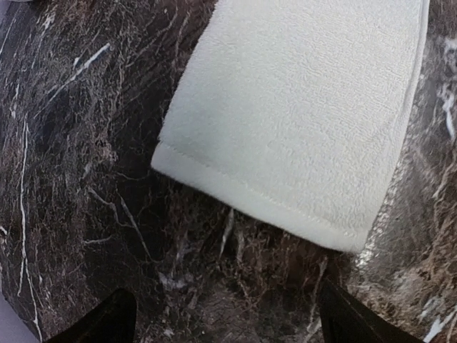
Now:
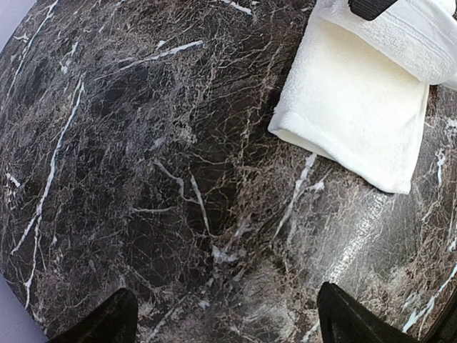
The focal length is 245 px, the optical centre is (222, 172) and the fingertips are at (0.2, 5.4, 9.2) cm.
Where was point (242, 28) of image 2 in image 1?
[145, 12]
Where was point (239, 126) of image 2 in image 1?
[154, 129]
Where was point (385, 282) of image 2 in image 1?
[389, 292]
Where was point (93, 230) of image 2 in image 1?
[62, 266]
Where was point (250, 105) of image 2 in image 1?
[162, 99]
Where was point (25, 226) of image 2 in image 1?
[19, 270]
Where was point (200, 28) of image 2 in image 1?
[106, 30]
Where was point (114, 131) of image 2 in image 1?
[54, 165]
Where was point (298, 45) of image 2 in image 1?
[210, 5]
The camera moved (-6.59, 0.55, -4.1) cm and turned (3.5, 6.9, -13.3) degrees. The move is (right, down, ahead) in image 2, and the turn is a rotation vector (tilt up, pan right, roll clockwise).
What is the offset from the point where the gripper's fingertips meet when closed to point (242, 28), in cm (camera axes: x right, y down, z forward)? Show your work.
Same point in image 1: (145, 12)
Lens distortion: too large to triangulate
Depth ≈ 19.5 cm
Right of the camera ≈ 1.8 cm
Down from the camera ≈ -13.0 cm
From the fingertips = (right, down, depth) - fingertips = (1.8, -13.0, 19.5) - (0.2, 5.4, 9.2) = (1.6, -18.4, 10.3) cm
Between the fingers? no
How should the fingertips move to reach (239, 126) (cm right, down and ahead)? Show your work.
Same point in image 1: (154, 129)
Lens distortion: small
Corrected for the turn = (154, 129) rotated by (-3.5, -6.9, 13.3) degrees = (133, 124)
Shift in x = 133 - 239 = -106 px
Pixels from centre = 133 - 222 = -89 px
Depth = (focal length · move right - pixels from centre · move ahead) / shift = (245 · (-6.59) - (-89) · (-4.1)) / (-106) = (-1614.55 - 364.9) / (-106) = -1979.45 / (-106) = 18.7 cm
Right of the camera = (x - centre x) · depth / focal length = (239 - 222) · 18.7 / 245 = 1.3 cm
Down from the camera = (y - centre y) · depth / focal length = (126 - 172) · 18.7 / 245 = -3.5 cm
From the fingertips = (right, down, depth) - fingertips = (1.3, -3.5, 18.7) - (0.2, 5.4, 9.2) = (1.1, -8.9, 9.5) cm
Between the fingers? no
